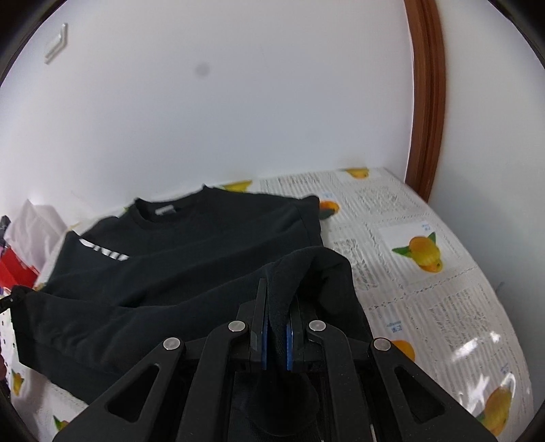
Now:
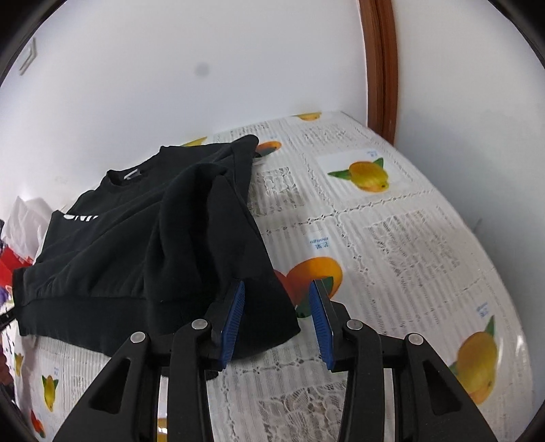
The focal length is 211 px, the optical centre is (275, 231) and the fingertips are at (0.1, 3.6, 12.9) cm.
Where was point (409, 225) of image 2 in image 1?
[459, 304]
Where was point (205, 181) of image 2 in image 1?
[318, 273]
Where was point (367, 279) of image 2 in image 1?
[431, 357]
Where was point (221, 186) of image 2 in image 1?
[338, 283]
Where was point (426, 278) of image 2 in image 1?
[470, 351]
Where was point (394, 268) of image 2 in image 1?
[450, 345]
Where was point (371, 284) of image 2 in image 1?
[434, 361]
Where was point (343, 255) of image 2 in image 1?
[414, 337]
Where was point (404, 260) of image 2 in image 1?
[456, 338]
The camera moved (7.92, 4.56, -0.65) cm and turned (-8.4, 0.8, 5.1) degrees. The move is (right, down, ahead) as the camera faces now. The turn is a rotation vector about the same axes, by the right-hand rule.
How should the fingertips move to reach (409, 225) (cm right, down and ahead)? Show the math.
Same point in image 1: (459, 304)
Lens distortion: too large to triangulate
Estimated depth ≈ 17.4 cm
Right of the camera ≈ 12.9 cm
Down from the camera ≈ -0.6 cm
From the fingertips = (right, down, depth) − fingertips = (12.9, -0.6, 17.4) − (0.1, 3.6, 12.9) = (12.8, -4.2, 4.5) cm
Between the fingers? no
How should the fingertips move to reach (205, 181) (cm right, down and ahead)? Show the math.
Same point in image 1: (318, 273)
Lens distortion: small
Without the rotation = (318, 273) rotated by (8.4, -0.8, -5.1) degrees = (316, 238)
Shift in x = 316 − 205 = 111 px
Pixels from centre = 316 − 275 = 41 px
Depth = (focal length × move right − pixels from centre × move ahead) / shift = (211 × 7.92 − 41 × (-0.65)) / 111 = (1671.12 − (-26.65)) / 111 = 1697.77 / 111 = 15.3 cm
Right of the camera ≈ -5.4 cm
Down from the camera ≈ -3.9 cm
From the fingertips = (right, down, depth) − fingertips = (-5.4, -3.9, 15.3) − (0.1, 3.6, 12.9) = (-5.5, -7.5, 2.4) cm
Between the fingers? no
